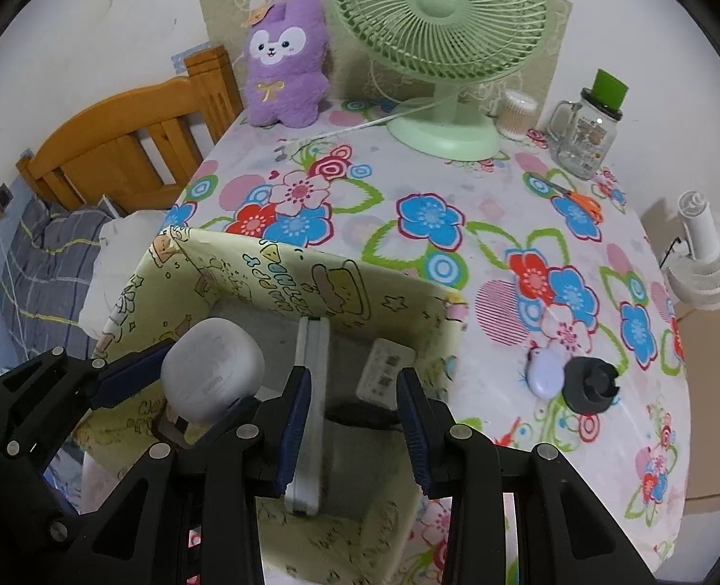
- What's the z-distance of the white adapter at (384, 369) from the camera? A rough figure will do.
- Around 7 in
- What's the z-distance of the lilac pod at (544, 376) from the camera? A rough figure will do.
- Around 8 in
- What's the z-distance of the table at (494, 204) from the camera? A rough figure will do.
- Around 12 in
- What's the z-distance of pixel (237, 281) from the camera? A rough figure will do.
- Around 7 in
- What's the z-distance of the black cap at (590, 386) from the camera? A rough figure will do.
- Around 7 in
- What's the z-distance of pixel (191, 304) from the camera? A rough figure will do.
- Around 8 in
